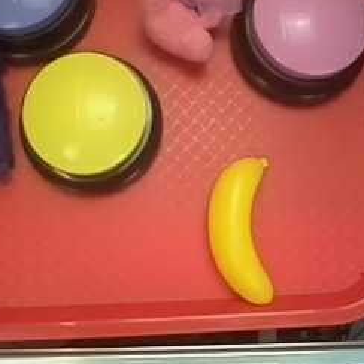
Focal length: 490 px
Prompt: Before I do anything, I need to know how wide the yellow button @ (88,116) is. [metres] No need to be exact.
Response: 0.08m.

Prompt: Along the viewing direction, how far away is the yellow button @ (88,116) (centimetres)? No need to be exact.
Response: 28cm.

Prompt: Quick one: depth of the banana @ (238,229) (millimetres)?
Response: 288mm.

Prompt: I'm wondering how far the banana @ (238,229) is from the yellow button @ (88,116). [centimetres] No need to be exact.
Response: 11cm.

